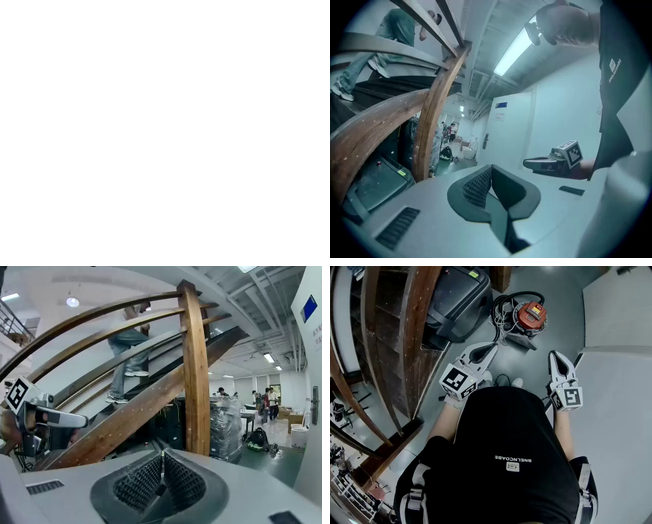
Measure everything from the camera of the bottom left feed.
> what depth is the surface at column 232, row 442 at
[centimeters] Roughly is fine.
It's about 130 cm away.
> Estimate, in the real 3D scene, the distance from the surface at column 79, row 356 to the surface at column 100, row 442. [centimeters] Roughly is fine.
About 173 cm.
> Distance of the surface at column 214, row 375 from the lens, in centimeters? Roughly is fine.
I'd say 462 cm.
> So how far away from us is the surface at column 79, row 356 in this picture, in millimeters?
Its depth is about 1658 mm.
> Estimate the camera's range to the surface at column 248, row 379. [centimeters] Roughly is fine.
Somewhere near 455 cm.
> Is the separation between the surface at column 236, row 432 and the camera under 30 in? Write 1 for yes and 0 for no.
0
